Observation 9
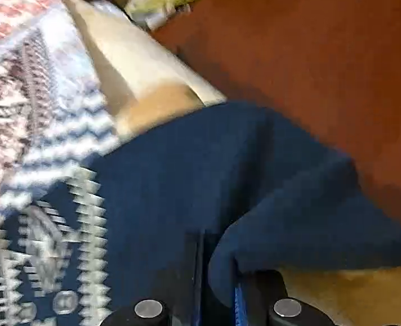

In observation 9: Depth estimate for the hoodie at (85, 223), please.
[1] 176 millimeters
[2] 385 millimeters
[1] 176 millimeters
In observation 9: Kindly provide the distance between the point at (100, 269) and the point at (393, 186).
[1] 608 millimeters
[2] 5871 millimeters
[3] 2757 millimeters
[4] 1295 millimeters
[1] 608 millimeters
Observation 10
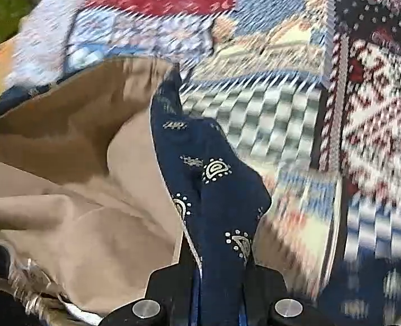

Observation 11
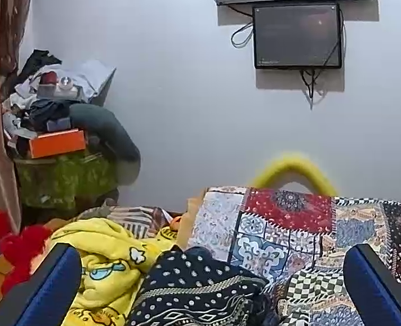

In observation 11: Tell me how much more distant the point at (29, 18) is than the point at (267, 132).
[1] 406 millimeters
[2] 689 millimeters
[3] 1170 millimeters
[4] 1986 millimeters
[1] 406 millimeters
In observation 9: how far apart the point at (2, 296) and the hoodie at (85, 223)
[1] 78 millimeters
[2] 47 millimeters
[1] 78 millimeters
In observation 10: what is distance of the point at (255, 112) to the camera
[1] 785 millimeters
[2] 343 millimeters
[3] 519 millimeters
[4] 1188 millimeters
[2] 343 millimeters
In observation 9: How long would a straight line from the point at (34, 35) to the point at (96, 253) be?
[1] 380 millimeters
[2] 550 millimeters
[1] 380 millimeters
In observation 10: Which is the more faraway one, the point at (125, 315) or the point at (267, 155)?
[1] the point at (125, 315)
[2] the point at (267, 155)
[2] the point at (267, 155)
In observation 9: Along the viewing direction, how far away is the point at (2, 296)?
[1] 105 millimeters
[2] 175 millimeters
[2] 175 millimeters
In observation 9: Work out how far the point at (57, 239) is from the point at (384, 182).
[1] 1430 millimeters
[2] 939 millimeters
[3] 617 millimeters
[3] 617 millimeters
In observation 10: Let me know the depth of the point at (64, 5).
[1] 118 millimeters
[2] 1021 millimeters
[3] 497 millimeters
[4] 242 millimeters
[3] 497 millimeters
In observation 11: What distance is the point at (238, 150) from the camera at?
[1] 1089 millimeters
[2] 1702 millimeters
[2] 1702 millimeters
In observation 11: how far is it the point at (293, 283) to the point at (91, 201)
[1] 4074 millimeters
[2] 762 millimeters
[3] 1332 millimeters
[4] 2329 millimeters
[3] 1332 millimeters
